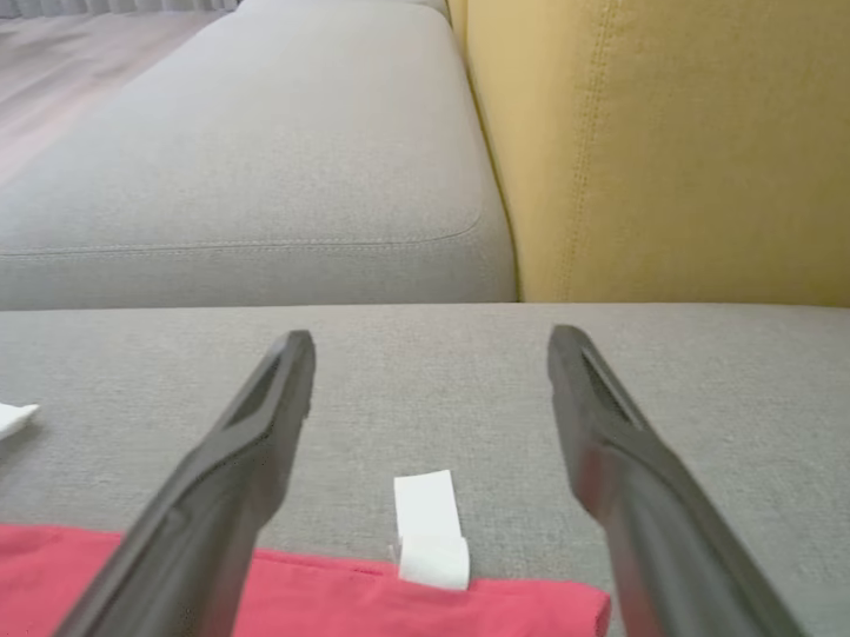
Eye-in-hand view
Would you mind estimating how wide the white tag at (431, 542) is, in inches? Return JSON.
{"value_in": 1.0}
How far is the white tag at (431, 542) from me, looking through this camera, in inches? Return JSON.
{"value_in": 8.9}
